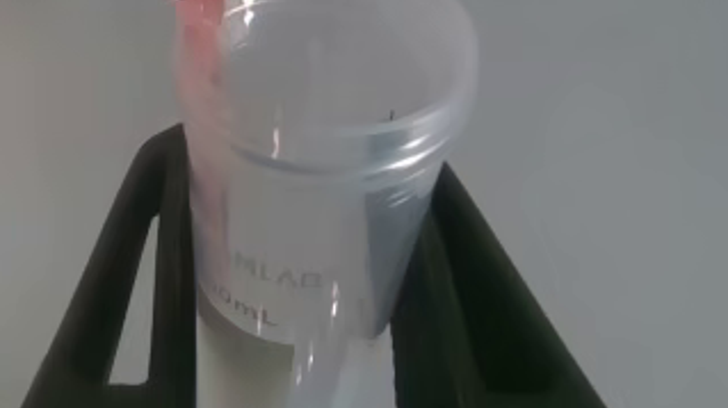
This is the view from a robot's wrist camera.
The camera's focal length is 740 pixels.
Which one is more in the foreground, point 651,347 or point 621,80?
1. point 621,80
2. point 651,347
1
What is the depth value of point 457,169?
1. 304 millimetres
2. 176 millimetres
1
What depth would a depth sensor at the camera report for point 644,67?
1. 291 millimetres
2. 538 millimetres
1
Range to point 667,245?
1. 658 millimetres
2. 1343 millimetres
3. 2740 millimetres
4. 323 millimetres
4
